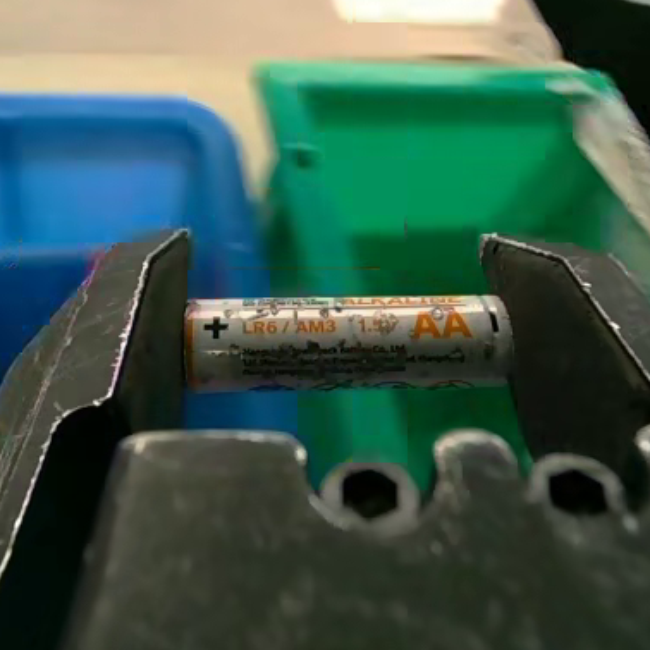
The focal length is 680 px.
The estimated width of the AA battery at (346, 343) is 0.5 inches.
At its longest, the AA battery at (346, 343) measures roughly 1.8 inches.
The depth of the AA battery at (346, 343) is 3.8 inches.
